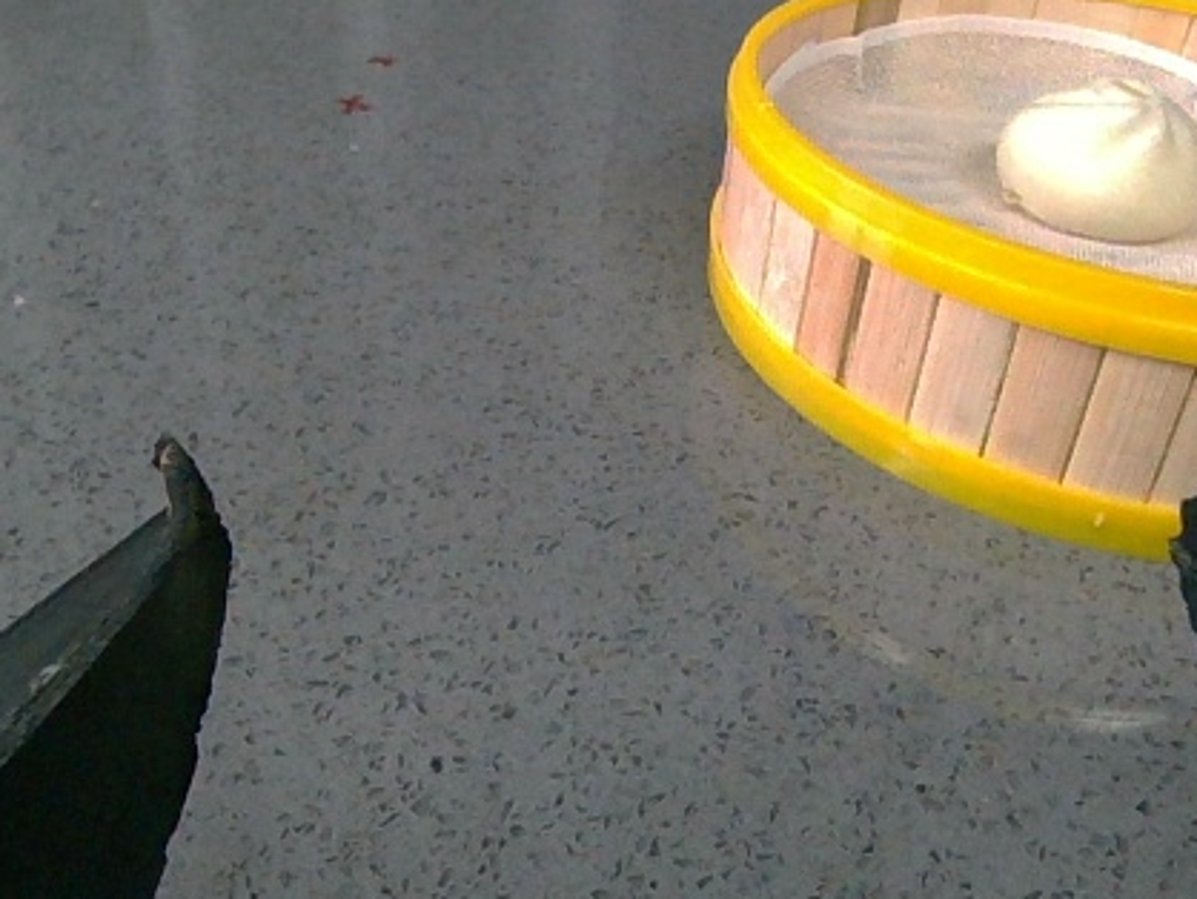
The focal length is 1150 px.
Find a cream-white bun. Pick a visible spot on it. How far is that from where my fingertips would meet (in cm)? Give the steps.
Where the fingertips would meet: pixel (691, 533), depth ≈ 10.2 cm
Cream-white bun: pixel (1103, 161), depth ≈ 30.8 cm
Ahead = object depth − fingertip depth = 30.8 − 10.2 = 20.6 cm
Right of the fingertips ≈ 13.0 cm
Down from the fingertips ≈ -5.7 cm
Distance = √(ahead² + right² + down²) = √(20.6² + 13.0² + (-5.7)²) = 25.0 cm
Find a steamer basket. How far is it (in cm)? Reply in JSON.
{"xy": [1060, 396], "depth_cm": 24.2}
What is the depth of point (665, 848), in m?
0.189
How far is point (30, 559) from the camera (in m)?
0.238
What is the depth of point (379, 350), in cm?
30.6
